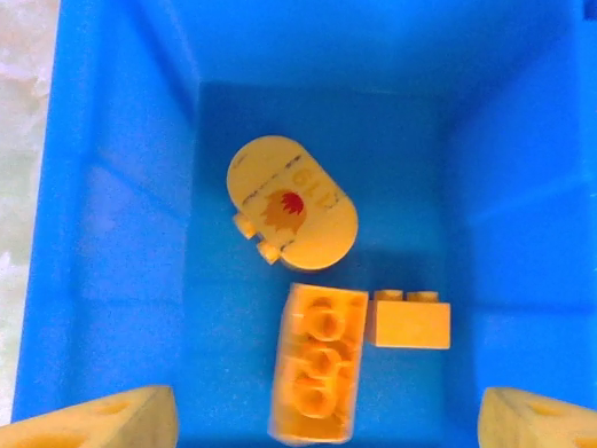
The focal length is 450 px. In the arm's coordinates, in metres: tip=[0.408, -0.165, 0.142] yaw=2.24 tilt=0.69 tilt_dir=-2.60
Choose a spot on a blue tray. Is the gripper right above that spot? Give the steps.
Blue tray: at (476, 102)
Going straight down, the gripper lands at: (305, 351)
Gap right in the image ≈ 0.074 m
Gap up in the image ≈ 0.108 m
Image right, in the arm's axes = (cos(yaw), sin(yaw)) = (cos(2.24), sin(2.24)) = (-0.620, 0.784)
Image up, in the arm's axes = (-sin(yaw), cos(yaw)) = (-0.784, -0.620)
Move = gap right · image right + gap up · image up = 0.074 · (-0.620, 0.784) + 0.108 · (-0.784, -0.620) = (-0.131, -0.009) m
Goal = tip + move = (0.408, -0.165) + (-0.131, -0.009) = (0.277, -0.174) m
Distance to move = √((-0.131)² + (-0.009)²) = 0.131 m
Lined up (within 0.02 m)? 0.131 ≥ 0.02, so no
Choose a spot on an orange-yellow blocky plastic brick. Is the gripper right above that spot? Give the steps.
Orange-yellow blocky plastic brick: at (323, 321)
Going straight down, the gripper lands at: (305, 351)
Gap right in the image ≈ 0.006 m
Gap up in the image ≈ 0.011 m
Image right, in the arm's axes = (cos(yaw), sin(yaw)) = (cos(2.24), sin(2.24)) = (-0.620, 0.784)
Image up, in the arm's axes = (-sin(yaw), cos(yaw)) = (-0.784, -0.620)
Move = gap right · image right + gap up · image up = 0.006 · (-0.620, 0.784) + 0.011 · (-0.784, -0.620) = (-0.012, -0.002) m
Goal = tip + move = (0.408, -0.165) + (-0.012, -0.002) = (0.396, -0.167) m
Distance to move = √((-0.012)² + (-0.002)²) = 0.012 m
Lined up (within 0.02 m)? 0.012 < 0.02, so yes
